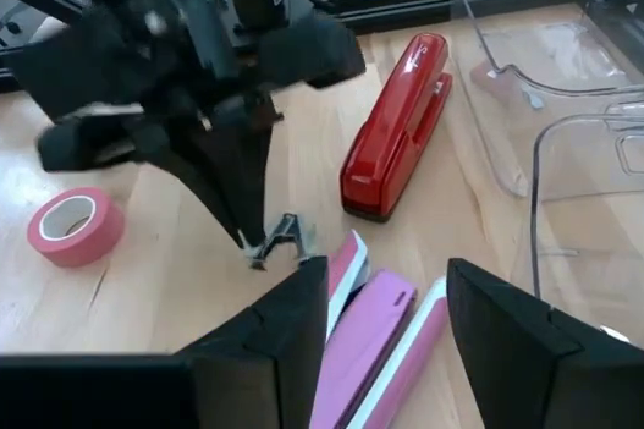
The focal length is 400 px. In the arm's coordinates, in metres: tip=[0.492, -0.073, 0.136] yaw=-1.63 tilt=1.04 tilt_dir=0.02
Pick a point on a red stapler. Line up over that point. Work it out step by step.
Red stapler: pixel (398, 106)
Going straight down, the gripper lands at: (404, 389)
Error right in the image ≈ 0.011 m
Error up in the image ≈ 0.189 m
Image right, in the arm's axes = (cos(yaw), sin(yaw)) = (cos(-1.63), sin(-1.63)) = (-0.059, -0.998)
Image up, in the arm's axes = (-sin(yaw), cos(yaw)) = (0.998, -0.059)
Move = error right × image right + error up × image up = 0.011 × (-0.059, -0.998) + 0.189 × (0.998, -0.059) = (0.188, -0.022) m
Target = tip + move = (0.492, -0.073) + (0.188, -0.022) = (0.680, -0.095) m
Distance to move = √(0.188² + (-0.022)²) = 0.189 m
Lined up to begin with (within 0.02 m)? 0.189 ≥ 0.02, so no
